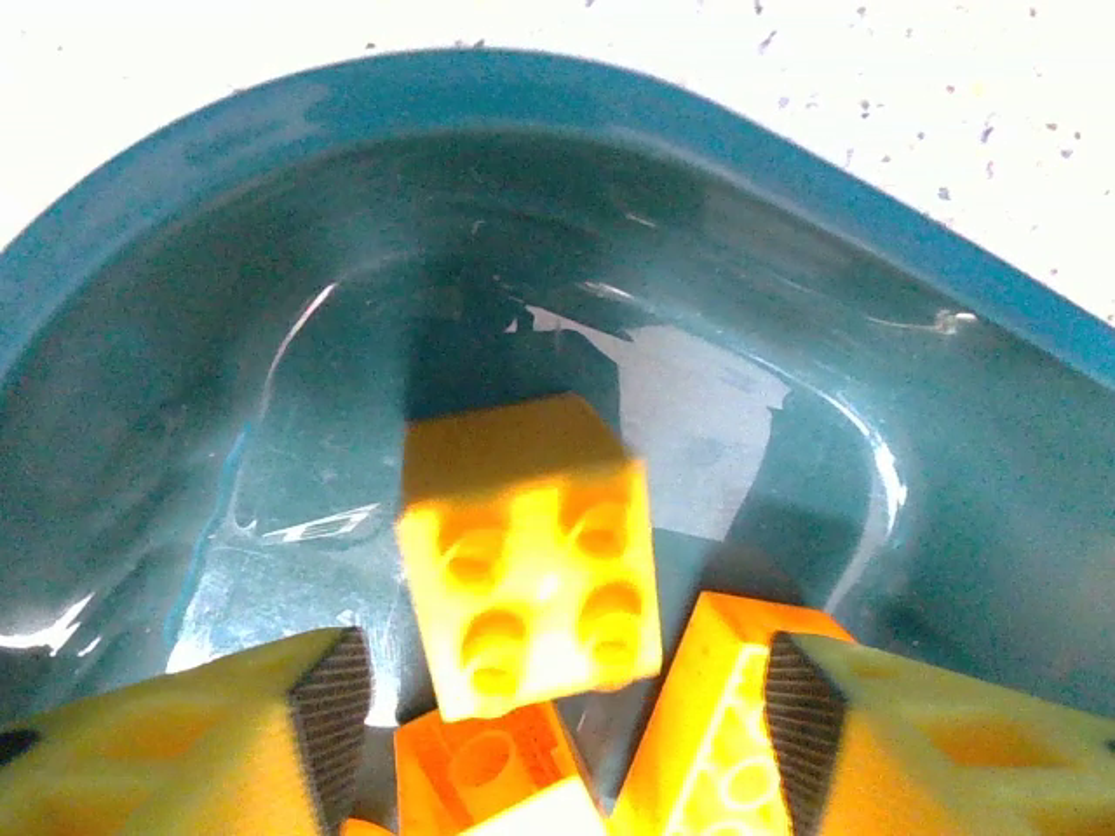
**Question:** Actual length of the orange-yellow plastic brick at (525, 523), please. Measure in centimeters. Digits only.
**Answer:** 4.8

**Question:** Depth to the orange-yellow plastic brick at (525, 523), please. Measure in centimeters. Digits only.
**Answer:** 8.6

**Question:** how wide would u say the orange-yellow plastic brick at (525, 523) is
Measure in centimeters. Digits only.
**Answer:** 3.2

